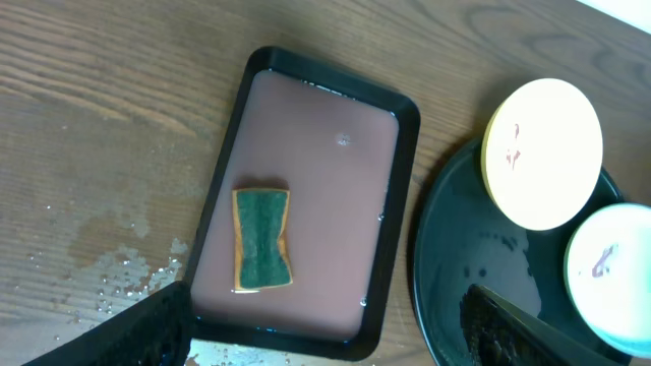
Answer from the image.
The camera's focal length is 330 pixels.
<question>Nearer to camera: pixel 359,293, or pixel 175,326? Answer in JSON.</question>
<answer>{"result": "pixel 175,326"}</answer>
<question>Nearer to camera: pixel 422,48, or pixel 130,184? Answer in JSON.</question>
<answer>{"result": "pixel 130,184"}</answer>
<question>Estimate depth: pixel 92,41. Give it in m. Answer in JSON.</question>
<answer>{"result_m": 0.305}</answer>
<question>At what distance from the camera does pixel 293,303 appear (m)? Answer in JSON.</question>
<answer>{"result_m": 0.326}</answer>
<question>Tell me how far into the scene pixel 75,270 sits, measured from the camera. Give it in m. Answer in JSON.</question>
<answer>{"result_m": 0.280}</answer>
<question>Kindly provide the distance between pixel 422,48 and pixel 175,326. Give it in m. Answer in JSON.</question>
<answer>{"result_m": 0.419}</answer>
